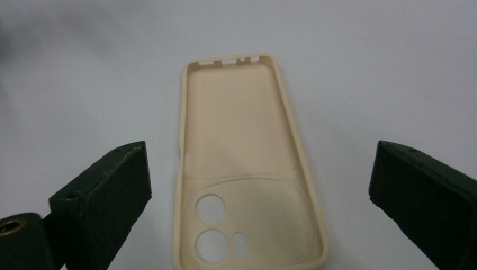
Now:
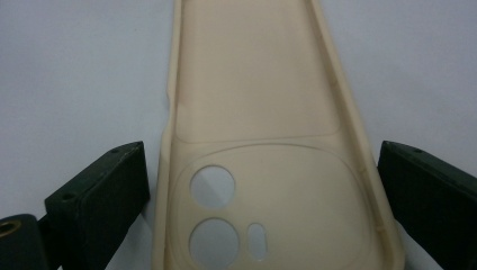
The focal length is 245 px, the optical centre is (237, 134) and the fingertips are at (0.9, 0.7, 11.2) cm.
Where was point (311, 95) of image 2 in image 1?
[276, 144]
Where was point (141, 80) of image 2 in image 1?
[158, 135]
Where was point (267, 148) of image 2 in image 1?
[246, 182]
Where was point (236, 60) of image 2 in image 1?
[225, 120]
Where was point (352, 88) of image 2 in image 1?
[304, 139]
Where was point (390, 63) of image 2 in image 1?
[331, 121]
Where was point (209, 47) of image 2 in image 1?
[206, 111]
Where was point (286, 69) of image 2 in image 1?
[259, 126]
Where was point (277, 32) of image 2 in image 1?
[253, 99]
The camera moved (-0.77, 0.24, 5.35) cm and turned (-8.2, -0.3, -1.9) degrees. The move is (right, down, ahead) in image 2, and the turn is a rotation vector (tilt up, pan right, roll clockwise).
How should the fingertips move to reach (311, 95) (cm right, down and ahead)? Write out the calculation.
Match in image 1: (276, 144)
Lens distortion: small
Corrected for the turn = (276, 144) rotated by (8.2, 0.3, 1.9) degrees = (278, 110)
Parallax in x = 278 − 311 = -33 px
Pixels from centre = 278 − 237 = 41 px
Depth = (focal length × move right − pixels from centre × move ahead) / parallax = (245 × (-0.77) − 41 × 5.35) / (-33) = (-188.65 − 219.35) / (-33) = -408 / (-33) = 12.4 cm
Right of the camera = (x − centre x) × depth / focal length = (311 − 237) × 12.4 / 245 = 3.7 cm
Down from the camera = (y − centre y) × depth / focal length = (95 − 134) × 12.4 / 245 = -2.0 cm
From the fingertips = (right, down, depth) − fingertips = (3.7, -2.0, 12.4) − (0.9, 0.7, 11.2) = (2.8, -2.7, 1.2) cm
Is that point where the fingertips would close? no
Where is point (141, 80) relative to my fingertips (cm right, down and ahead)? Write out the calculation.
Match in image 1: (158, 135)
Lens distortion: small
Corrected for the turn = (158, 135) rotated by (8.2, 0.3, 1.9) degrees = (159, 97)
Parallax in x = 159 − 141 = 18 px
Pixels from centre = 159 − 237 = -78 px
Depth = (focal length × move right − pixels from centre × move ahead) / parallax = (245 × (-0.77) − (-78) × 5.35) / 18 = (-188.65 − (-417.3)) / 18 = 228.65 / 18 = 12.7 cm
Right of the camera = (x − centre x) × depth / focal length = (141 − 237) × 12.7 / 245 = -5.0 cm
Down from the camera = (y − centre y) × depth / focal length = (80 − 134) × 12.7 / 245 = -2.8 cm
From the fingertips = (right, down, depth) − fingertips = (-5.0, -2.8, 12.7) − (0.9, 0.7, 11.2) = (-5.9, -3.5, 1.5) cm
Is that point where the fingertips would close? no
